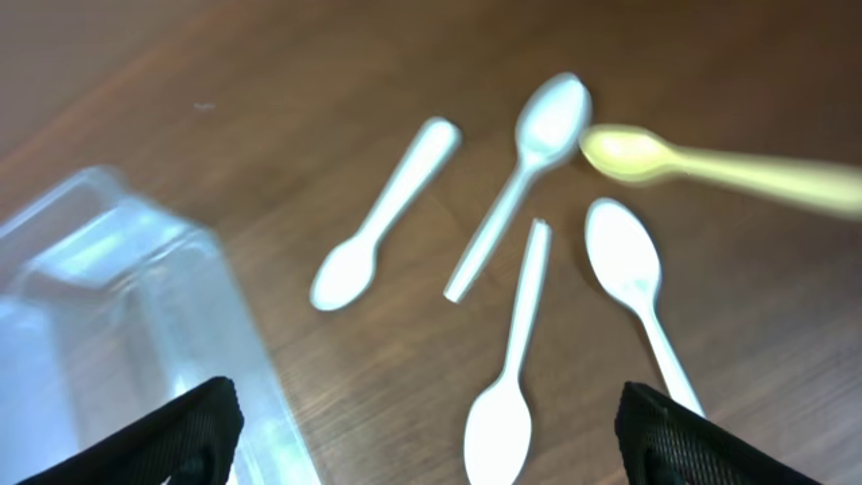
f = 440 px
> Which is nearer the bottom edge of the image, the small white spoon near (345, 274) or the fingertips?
The fingertips.
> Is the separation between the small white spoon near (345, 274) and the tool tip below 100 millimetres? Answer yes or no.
No.
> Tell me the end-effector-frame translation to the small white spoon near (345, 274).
59 millimetres to the left, 80 millimetres down, 201 millimetres forward.
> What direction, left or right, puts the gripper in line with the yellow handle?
right
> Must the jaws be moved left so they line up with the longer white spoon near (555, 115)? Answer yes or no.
No.
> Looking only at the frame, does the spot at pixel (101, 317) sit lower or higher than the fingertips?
Higher.
